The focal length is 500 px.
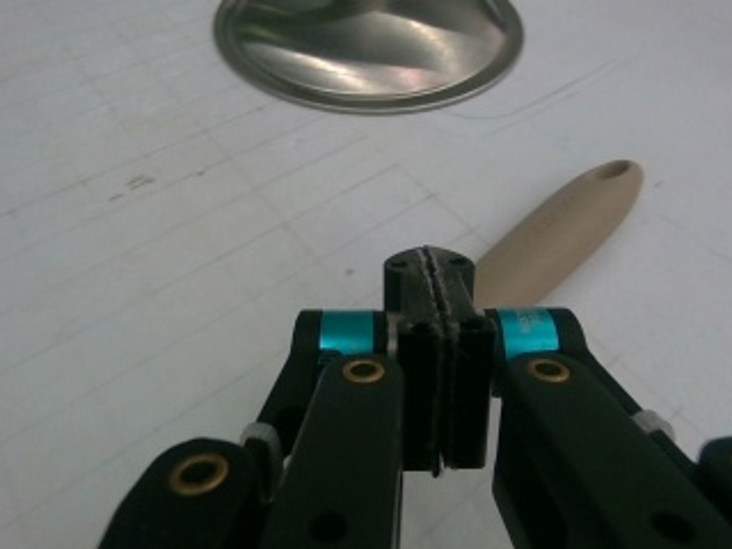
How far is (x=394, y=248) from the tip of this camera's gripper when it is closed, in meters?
0.05

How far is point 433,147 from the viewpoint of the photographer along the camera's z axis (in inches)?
7.45

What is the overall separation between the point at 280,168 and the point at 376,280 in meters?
0.06

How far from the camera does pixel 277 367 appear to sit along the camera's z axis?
0.14m

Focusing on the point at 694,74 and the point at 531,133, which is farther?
the point at 694,74

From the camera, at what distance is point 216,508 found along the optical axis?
0.05 meters

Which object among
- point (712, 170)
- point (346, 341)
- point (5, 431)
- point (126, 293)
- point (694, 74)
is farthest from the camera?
point (694, 74)

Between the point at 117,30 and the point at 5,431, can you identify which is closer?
the point at 5,431

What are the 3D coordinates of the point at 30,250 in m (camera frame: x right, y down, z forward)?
(-0.106, -0.008, 0.157)

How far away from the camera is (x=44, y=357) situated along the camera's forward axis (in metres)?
0.14

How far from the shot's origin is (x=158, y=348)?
13.8cm

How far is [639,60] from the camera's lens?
228 millimetres

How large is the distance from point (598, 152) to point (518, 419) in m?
0.16

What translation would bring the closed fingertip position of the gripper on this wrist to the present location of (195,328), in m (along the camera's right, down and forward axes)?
(-0.059, 0.009, 0.030)

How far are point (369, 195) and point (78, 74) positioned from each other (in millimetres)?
142

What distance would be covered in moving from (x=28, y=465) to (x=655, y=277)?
182 millimetres

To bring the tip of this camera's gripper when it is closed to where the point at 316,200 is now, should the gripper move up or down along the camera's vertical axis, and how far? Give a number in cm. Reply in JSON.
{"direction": "up", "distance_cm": 3.2}

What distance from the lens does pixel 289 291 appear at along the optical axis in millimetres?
150

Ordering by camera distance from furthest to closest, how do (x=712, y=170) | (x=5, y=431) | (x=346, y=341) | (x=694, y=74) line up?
1. (x=694, y=74)
2. (x=712, y=170)
3. (x=5, y=431)
4. (x=346, y=341)

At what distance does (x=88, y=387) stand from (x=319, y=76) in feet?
0.48

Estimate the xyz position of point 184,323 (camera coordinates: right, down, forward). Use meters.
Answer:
(-0.052, 0.014, 0.143)

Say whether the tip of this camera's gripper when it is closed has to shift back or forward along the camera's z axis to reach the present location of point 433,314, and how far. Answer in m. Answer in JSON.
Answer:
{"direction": "back", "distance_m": 0.037}

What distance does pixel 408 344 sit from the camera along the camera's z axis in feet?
0.23

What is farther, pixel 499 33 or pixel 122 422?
pixel 499 33

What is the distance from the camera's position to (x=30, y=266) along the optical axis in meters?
0.15

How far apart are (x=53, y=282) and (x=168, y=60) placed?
12.0 centimetres

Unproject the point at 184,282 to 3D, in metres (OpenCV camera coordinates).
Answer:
(-0.055, 0.002, 0.151)
